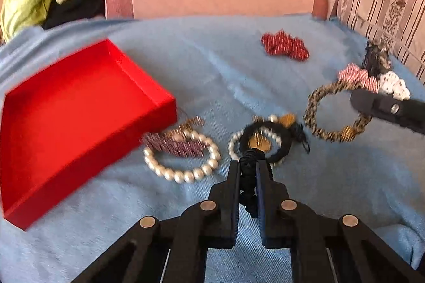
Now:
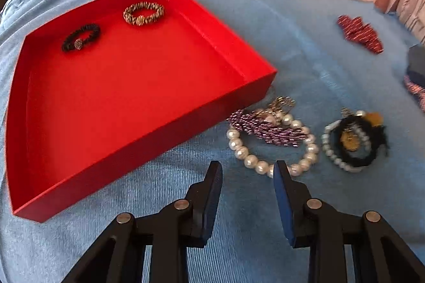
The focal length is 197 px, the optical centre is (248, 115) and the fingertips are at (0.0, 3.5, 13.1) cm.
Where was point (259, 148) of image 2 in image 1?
[169, 161]
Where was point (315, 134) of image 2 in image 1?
[219, 143]
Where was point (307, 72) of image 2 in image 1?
[220, 92]
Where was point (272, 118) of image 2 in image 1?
[179, 136]
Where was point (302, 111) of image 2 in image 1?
[209, 126]
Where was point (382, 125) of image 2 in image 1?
[296, 124]
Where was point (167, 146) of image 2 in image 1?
[101, 165]
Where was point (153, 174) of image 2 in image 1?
[96, 187]
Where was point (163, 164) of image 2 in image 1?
[101, 179]
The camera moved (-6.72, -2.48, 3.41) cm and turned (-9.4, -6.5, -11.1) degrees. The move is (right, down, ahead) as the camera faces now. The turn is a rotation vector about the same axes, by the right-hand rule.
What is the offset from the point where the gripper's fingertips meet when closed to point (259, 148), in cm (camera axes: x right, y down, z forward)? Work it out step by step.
Match in image 1: (169, 161)
Lens distortion: too large to triangulate
Estimated depth ≈ 15.0 cm
Right of the camera = (x - centre x) × depth / focal length = (259 - 248) × 15.0 / 197 = 0.8 cm
Down from the camera = (y - centre y) × depth / focal length = (148 - 115) × 15.0 / 197 = 2.5 cm
Offset = (right, down, depth) - fingertips = (0.8, 2.5, 15.0) - (0.0, 3.5, 13.1) = (0.8, -1.0, 1.9) cm
Would the fingertips close on that exact spot? no
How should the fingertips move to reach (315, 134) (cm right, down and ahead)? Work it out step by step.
Match in image 1: (219, 143)
Lens distortion: small
Corrected for the turn = (219, 143) rotated by (9.4, 6.5, 11.1) degrees = (240, 107)
Parallax in x = 240 - 315 = -75 px
Pixels from centre = 240 - 248 = -8 px
Depth = (focal length × move right - pixels from centre × move ahead) / parallax = (197 × (-6.72) - (-8) × 3.41) / (-75) = (-1323.84 - (-27.28)) / (-75) = -1296.56 / (-75) = 17.3 cm
Right of the camera ≈ 6.2 cm
Down from the camera ≈ 1.7 cm
Offset = (right, down, depth) - fingertips = (6.2, 1.7, 17.3) - (0.0, 3.5, 13.1) = (6.2, -1.8, 4.2) cm
Would the fingertips close on that exact spot? no
